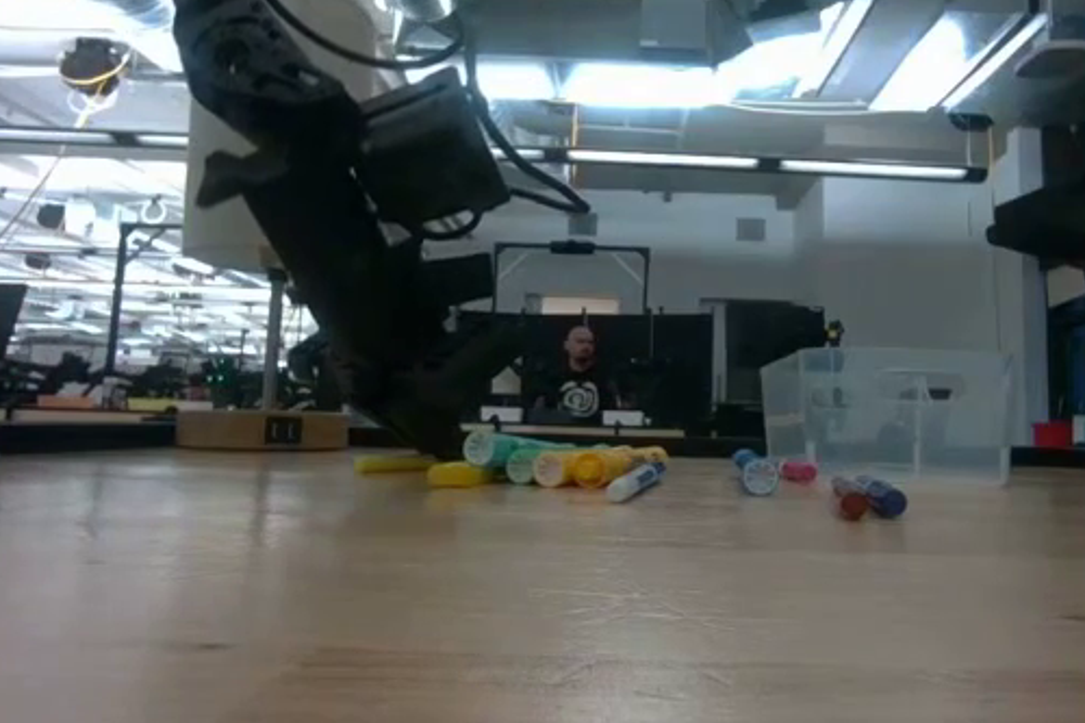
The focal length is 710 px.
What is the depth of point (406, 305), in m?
0.41
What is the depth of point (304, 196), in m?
0.36
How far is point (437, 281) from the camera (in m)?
0.42
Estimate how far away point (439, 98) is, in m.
0.37
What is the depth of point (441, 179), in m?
0.37
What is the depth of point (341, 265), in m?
0.38
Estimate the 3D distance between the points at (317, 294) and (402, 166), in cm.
8.1
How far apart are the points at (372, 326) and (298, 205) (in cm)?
7.3
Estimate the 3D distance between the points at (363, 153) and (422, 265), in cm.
7.4
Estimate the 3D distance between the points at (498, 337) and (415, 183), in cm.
9.1
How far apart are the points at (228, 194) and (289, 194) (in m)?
0.03
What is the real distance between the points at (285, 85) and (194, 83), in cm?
4.9
